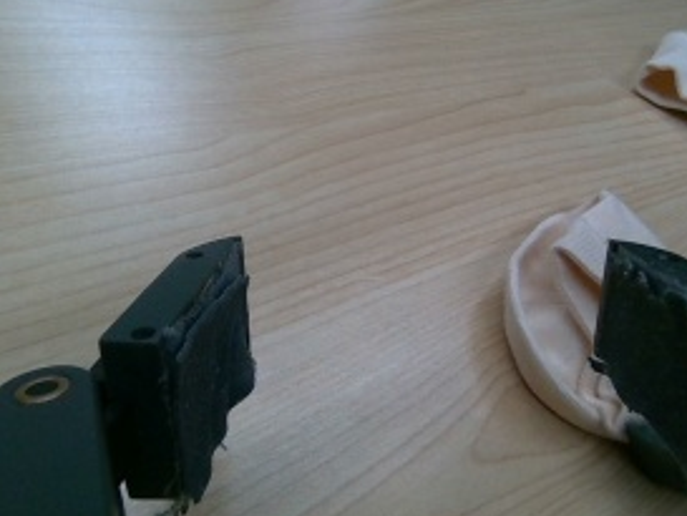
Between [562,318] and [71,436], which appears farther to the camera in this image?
[562,318]

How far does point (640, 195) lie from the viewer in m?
0.232

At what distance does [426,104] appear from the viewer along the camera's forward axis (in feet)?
0.779

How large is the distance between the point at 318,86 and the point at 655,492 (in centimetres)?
18.3

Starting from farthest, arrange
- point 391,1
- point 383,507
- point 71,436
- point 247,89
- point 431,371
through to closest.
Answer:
point 391,1 > point 247,89 > point 431,371 > point 383,507 > point 71,436

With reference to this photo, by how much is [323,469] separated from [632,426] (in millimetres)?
83

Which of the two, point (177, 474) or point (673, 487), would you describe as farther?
point (673, 487)

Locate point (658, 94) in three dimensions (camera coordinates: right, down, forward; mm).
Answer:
(173, -90, 293)

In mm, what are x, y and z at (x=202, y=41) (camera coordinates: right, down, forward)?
(-57, -88, 227)

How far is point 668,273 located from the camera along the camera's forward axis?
8.3 centimetres

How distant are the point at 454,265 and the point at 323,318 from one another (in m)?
0.051

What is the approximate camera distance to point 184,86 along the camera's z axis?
204 mm

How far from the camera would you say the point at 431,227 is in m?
0.186

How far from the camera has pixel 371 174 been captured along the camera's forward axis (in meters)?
0.197

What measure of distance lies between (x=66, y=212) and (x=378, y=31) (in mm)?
178

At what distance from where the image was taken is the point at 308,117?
0.210 metres

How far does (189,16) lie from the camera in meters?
0.237

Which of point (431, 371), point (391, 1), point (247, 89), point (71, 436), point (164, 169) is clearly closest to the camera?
point (71, 436)

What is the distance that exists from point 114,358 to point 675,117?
31.8cm

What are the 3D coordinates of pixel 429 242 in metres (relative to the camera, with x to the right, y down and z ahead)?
(0.029, -0.005, 0.181)

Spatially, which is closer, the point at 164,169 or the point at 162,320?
the point at 162,320

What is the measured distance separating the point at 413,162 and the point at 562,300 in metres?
0.077

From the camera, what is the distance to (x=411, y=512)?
0.123 m
